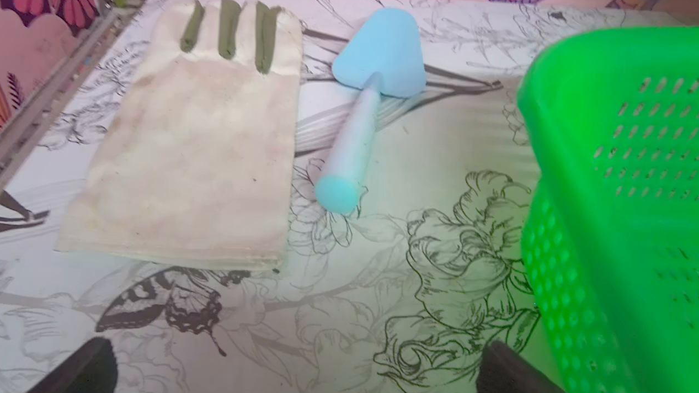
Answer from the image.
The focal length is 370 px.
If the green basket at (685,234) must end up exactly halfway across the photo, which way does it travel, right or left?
left
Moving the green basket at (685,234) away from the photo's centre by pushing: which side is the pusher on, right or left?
left
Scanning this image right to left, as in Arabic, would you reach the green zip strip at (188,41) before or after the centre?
after
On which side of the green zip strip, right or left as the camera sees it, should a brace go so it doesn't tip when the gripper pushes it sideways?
left
